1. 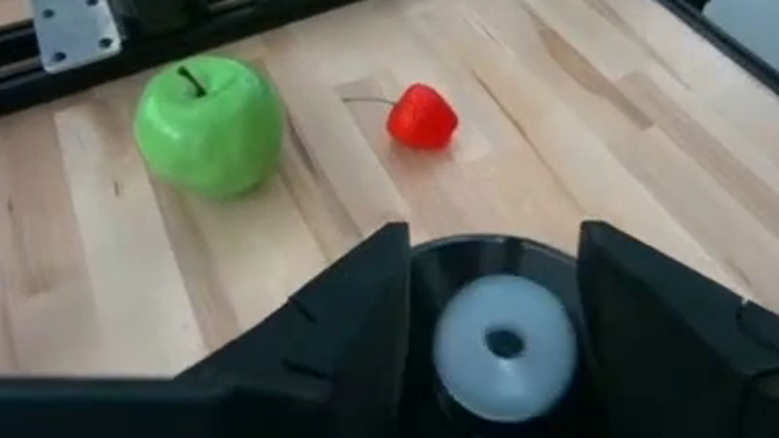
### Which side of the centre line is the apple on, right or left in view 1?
left

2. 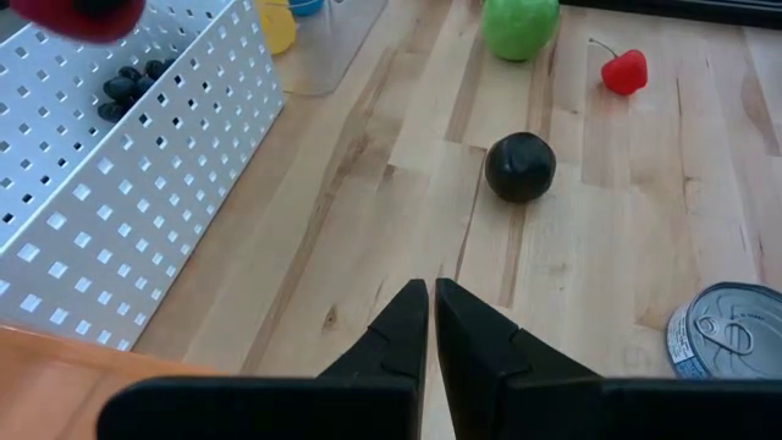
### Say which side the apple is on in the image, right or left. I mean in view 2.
right

